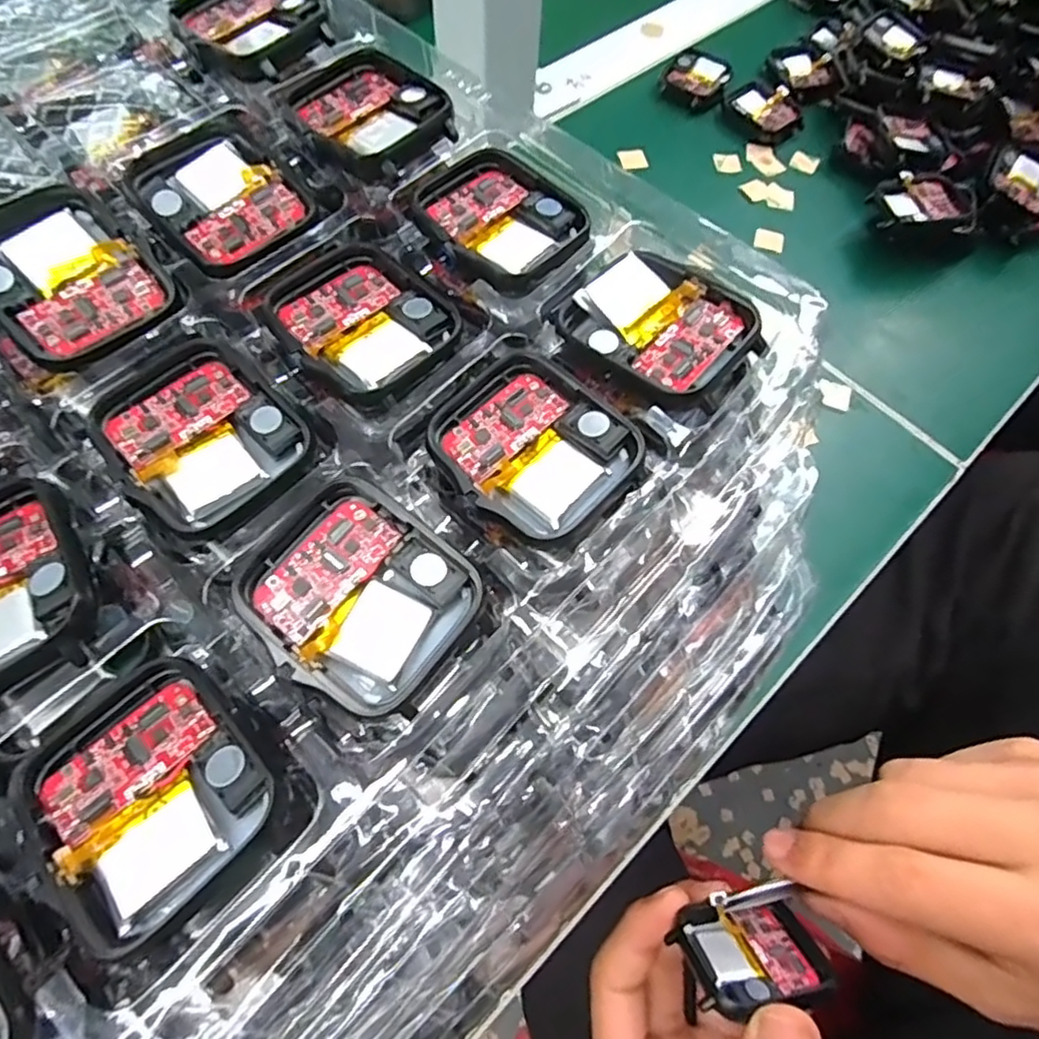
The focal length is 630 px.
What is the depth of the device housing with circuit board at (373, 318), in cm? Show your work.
Endpoints: (301, 262), (410, 390)
Actual size ≈ 4.3 cm
Size in pixels = √((410 − 301)² + (390 − 262)²) = 168 px
Depth = focal length × actual size / size in pixels = 630 × 4.3 / 168 = 16.1 cm
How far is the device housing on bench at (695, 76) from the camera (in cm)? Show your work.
Endpoints: (666, 65), (723, 95)
Actual size ≈ 4.1 cm
Size in pixels = √((723 − 666)² + (95 − 65)²) = 64 px
Depth = focal length × actual size / size in pixels = 630 × 4.1 / 64 = 40.4 cm
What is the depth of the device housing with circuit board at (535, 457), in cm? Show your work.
Endpoints: (472, 381), (603, 513)
Actual size ≈ 4.2 cm
Size in pixels = √((603 − 472)² + (513 − 381)²) = 186 px
Depth = focal length × actual size / size in pixels = 630 × 4.2 / 186 = 14.2 cm
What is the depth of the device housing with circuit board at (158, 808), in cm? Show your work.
Endpoints: (51, 903), (249, 715)
Actual size ≈ 5.0 cm
Size in pixels = √((249 − 51)² + (903 − 715)²) = 273 px
Depth = focal length × actual size / size in pixels = 630 × 5.0 / 273 = 11.5 cm
